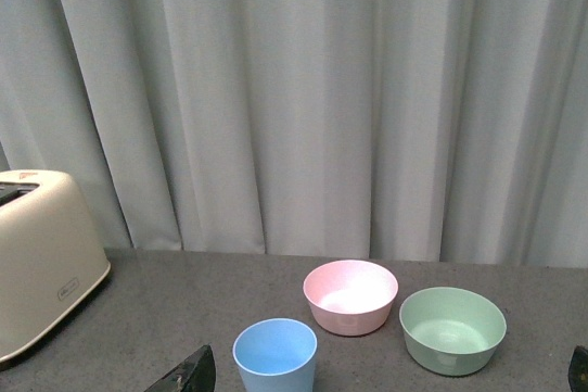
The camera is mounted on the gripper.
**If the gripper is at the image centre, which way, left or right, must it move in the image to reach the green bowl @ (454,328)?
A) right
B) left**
A) right

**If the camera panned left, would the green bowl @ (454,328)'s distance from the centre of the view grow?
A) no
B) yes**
B) yes

